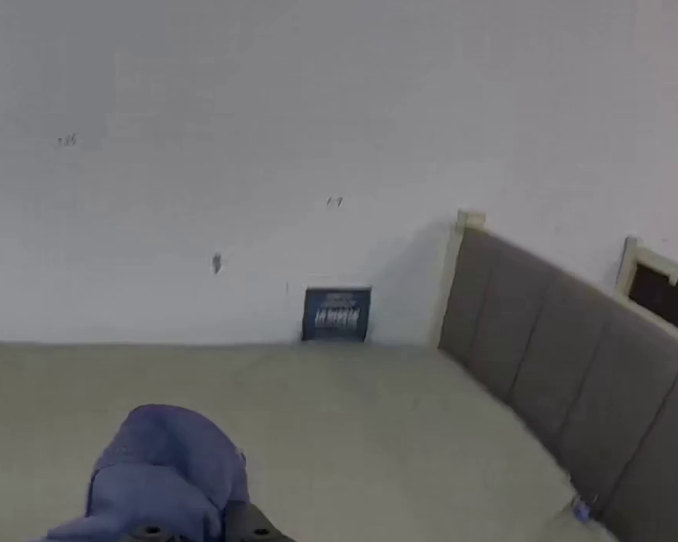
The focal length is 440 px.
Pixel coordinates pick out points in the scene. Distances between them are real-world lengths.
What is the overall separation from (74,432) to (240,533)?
68.4 centimetres

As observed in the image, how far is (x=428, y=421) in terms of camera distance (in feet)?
2.592

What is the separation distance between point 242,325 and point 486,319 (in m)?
0.575

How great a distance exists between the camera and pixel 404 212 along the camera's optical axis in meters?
1.112

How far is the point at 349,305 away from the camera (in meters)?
1.136

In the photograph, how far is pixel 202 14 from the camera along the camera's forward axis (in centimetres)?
81.2

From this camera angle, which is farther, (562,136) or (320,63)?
(562,136)

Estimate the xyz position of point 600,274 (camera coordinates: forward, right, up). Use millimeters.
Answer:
(1460, 955, 7)

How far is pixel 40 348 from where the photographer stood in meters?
0.822

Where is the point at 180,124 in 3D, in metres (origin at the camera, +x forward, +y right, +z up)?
(0.869, -0.322, 0.320)

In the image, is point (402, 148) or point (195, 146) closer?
point (195, 146)

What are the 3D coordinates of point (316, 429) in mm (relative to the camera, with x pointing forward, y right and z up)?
(733, -32, -273)

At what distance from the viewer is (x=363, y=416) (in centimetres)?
78.8

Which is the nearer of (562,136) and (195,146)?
(195,146)

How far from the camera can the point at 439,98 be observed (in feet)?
3.459

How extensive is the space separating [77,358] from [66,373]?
2.55 inches

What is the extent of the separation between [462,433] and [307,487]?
31.7 cm

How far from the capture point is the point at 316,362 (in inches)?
38.41

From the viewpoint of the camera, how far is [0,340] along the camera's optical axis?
84.5 cm

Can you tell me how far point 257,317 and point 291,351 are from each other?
129 millimetres

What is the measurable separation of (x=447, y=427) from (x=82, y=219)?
34.07 inches

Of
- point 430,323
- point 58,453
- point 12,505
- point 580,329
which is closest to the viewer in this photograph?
point 12,505

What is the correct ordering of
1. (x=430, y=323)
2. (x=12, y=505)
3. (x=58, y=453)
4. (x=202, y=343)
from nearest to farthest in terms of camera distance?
(x=12, y=505) < (x=58, y=453) < (x=202, y=343) < (x=430, y=323)
